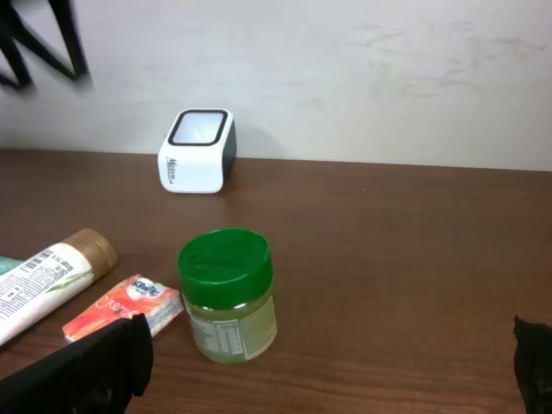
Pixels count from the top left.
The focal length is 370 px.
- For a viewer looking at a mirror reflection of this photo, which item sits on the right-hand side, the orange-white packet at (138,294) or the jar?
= the orange-white packet
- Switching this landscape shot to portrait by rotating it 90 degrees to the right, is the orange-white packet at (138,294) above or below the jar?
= above
